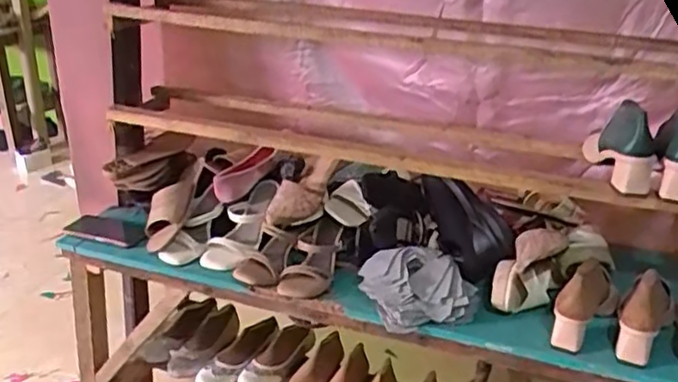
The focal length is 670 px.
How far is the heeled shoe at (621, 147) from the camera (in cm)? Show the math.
Opposite edges: (589, 135), (647, 194)
Real size across the line of sight ≈ 13.7 cm
Apparent size = sqrt((647 - 589)^2 + (194 - 135)^2) = 83 px
Depth = focal length * real size / apparent size = 670 * 13.7 / 83 = 110.6 cm
